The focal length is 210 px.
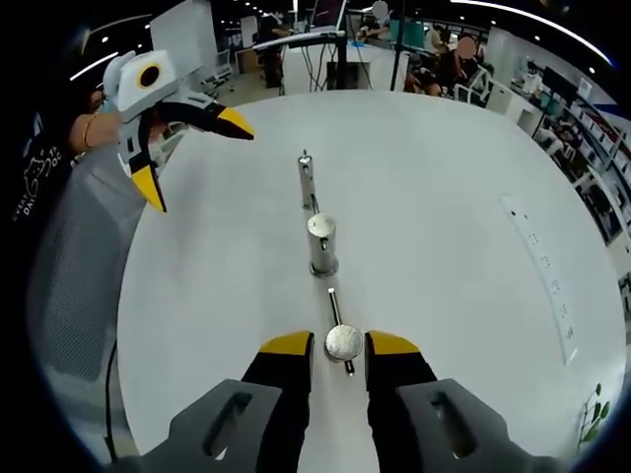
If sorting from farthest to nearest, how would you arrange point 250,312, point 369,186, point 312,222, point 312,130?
1. point 312,130
2. point 369,186
3. point 250,312
4. point 312,222

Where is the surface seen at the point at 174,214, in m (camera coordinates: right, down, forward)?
(-0.219, -0.036, 0.233)

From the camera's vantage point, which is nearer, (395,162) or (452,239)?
(452,239)

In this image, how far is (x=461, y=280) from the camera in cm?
18.2

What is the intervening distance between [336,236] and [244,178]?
158mm

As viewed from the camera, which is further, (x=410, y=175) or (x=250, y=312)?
(x=410, y=175)

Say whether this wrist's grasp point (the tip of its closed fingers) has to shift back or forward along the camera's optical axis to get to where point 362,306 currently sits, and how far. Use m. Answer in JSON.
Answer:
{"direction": "forward", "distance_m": 0.048}

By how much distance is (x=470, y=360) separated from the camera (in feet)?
0.452

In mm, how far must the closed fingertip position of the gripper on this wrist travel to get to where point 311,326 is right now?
45

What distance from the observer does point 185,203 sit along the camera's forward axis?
24.3 centimetres

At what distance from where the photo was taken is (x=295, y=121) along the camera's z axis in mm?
351

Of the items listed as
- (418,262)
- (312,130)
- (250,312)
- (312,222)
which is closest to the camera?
(312,222)

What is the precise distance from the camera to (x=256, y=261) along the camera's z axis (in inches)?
7.74

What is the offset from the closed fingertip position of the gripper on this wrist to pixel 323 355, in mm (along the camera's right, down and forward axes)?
(-9, 32, 26)

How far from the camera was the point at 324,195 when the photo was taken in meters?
0.241

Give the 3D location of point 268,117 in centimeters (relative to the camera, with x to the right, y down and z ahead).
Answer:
(-12.7, -25.5, 36.8)

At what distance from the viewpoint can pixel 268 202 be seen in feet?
0.780

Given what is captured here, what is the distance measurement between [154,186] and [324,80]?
2.007 meters

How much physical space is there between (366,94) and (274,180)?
0.398m

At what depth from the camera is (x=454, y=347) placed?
0.147m

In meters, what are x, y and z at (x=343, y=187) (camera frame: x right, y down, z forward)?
(0.017, -0.064, 0.249)

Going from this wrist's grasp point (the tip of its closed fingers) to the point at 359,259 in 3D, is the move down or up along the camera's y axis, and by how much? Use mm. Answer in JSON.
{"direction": "up", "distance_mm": 43}

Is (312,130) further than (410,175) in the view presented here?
Yes

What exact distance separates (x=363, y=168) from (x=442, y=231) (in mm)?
133

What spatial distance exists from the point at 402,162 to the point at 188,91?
0.999ft

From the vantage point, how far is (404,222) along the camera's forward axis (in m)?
0.221

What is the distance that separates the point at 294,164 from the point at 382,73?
1987mm
